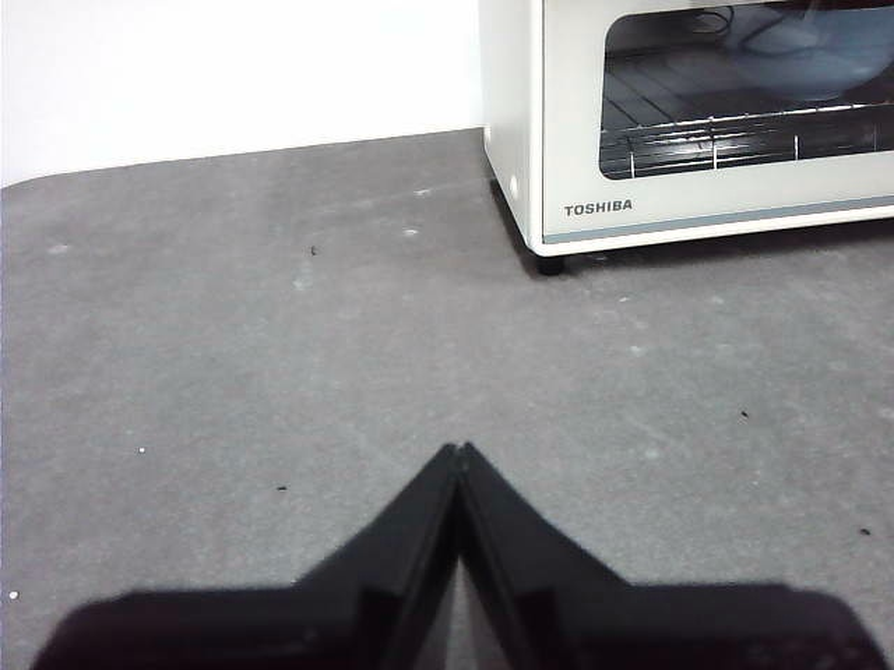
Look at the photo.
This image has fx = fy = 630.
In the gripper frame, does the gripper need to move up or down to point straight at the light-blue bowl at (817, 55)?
Up
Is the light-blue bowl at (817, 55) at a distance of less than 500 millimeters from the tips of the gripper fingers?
Yes
